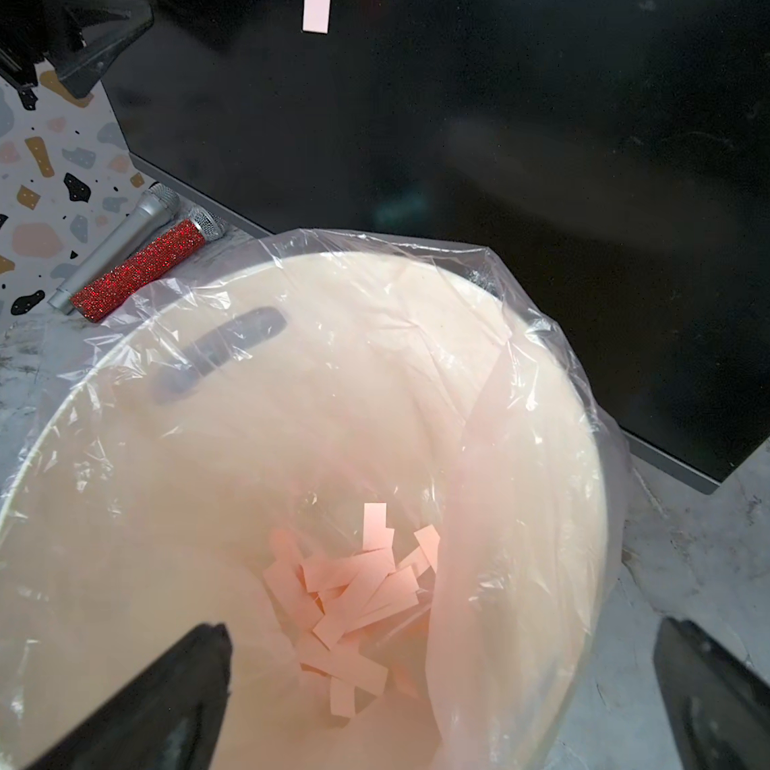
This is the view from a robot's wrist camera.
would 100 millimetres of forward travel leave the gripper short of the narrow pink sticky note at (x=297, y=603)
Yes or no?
Yes.
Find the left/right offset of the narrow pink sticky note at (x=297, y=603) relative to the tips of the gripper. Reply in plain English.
Roughly 115 millimetres to the left for the narrow pink sticky note at (x=297, y=603).
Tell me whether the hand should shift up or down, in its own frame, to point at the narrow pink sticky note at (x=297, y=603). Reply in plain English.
In the tool frame, pointing straight at the narrow pink sticky note at (x=297, y=603) requires the gripper to move down.
